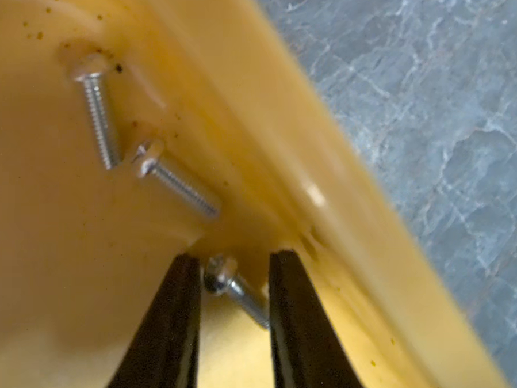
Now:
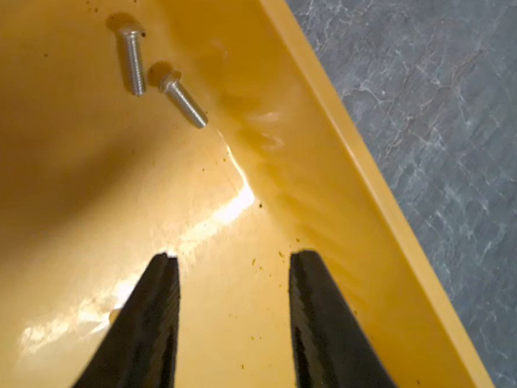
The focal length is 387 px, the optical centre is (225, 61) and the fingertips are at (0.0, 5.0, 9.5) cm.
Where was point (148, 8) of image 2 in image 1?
[119, 28]
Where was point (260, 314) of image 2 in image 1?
out of view
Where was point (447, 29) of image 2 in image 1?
out of view
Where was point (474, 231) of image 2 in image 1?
out of view
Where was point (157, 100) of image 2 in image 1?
[138, 183]
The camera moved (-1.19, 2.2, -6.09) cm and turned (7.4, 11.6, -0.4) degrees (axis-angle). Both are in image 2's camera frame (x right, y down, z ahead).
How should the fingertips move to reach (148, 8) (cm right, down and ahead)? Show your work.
In image 1: (119, 28)
Lens distortion: small
Corrected for the turn = (119, 28) rotated by (-7.4, -11.6, 0.4) degrees = (29, 77)
Shift in x = 29 - 148 = -119 px
Pixels from centre = 29 - 225 = -196 px
Depth = (focal length × move right - pixels from centre × move ahead) / shift = (387 × (-1.19) - (-196) × (-6.09)) / (-119) = (-460.53 - 1193.64) / (-119) = -1654.17 / (-119) = 13.9 cm
Right of the camera = (x - centre x) × depth / focal length = (148 - 225) × 13.9 / 387 = -2.8 cm
Down from the camera = (y - centre y) × depth / focal length = (8 - 61) × 13.9 / 387 = -1.9 cm
From the fingertips = (right, down, depth) - fingertips = (-2.8, -1.9, 13.9) - (0.0, 5.0, 9.5) = (-2.8, -6.9, 4.4) cm
Between the fingers? no
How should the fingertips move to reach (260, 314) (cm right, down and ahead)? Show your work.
In image 1: out of view, so can't triangulate
Estimated depth ≈ 16.0 cm
Right of the camera ≈ 1.5 cm
Down from the camera ≈ 9.8 cm
From the fingertips = (right, down, depth) - fingertips = (1.5, 9.8, 16.0) - (0.0, 5.0, 9.5) = (1.5, 4.8, 6.5) cm
Between the fingers? no
